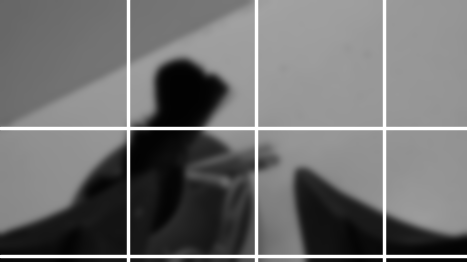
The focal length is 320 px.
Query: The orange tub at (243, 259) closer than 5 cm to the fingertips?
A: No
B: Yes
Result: A
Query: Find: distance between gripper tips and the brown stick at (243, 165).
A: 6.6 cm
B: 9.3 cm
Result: A
